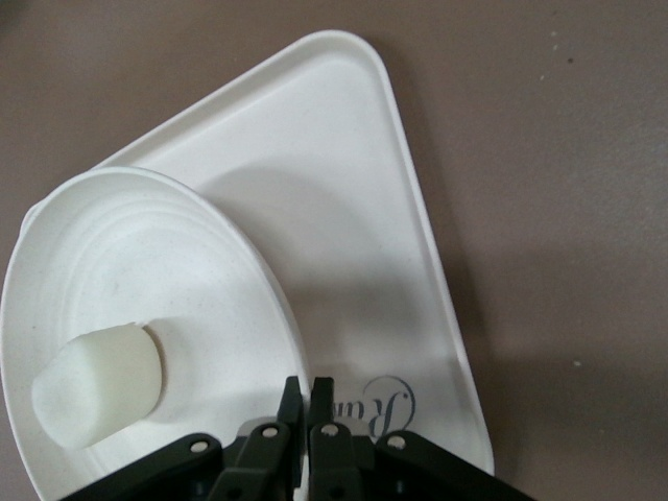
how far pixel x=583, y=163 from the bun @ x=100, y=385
8 in
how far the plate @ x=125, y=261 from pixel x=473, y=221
6 in
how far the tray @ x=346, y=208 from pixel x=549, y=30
4 in
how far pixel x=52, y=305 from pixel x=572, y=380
10 in
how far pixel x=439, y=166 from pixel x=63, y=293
8 in
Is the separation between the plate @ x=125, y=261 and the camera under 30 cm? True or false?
true
